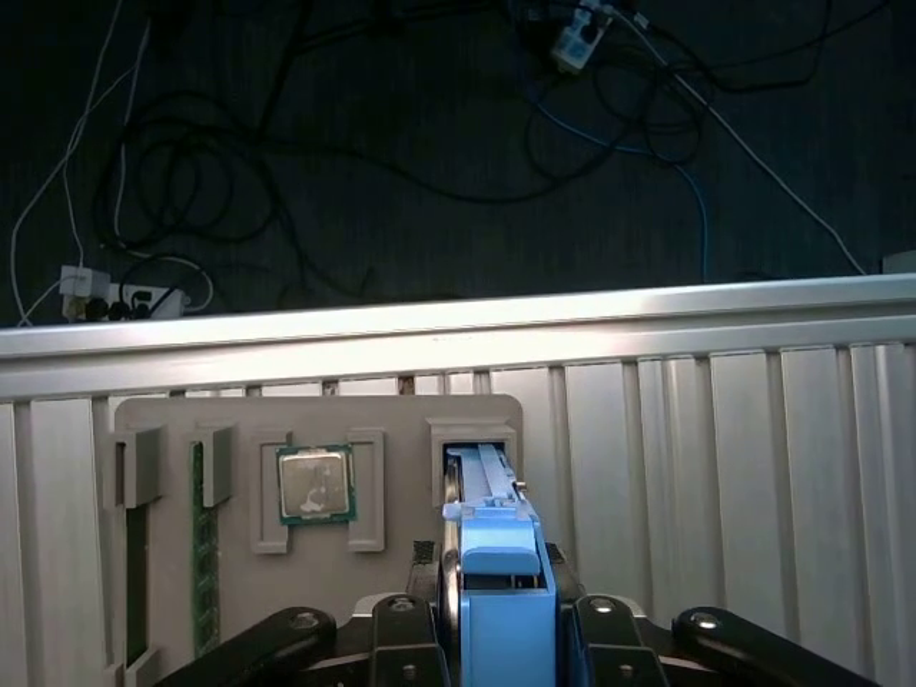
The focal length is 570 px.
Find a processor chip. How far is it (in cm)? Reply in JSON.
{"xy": [317, 485], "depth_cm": 27.6}
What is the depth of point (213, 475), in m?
0.265
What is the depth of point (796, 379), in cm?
30.6
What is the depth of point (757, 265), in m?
1.156
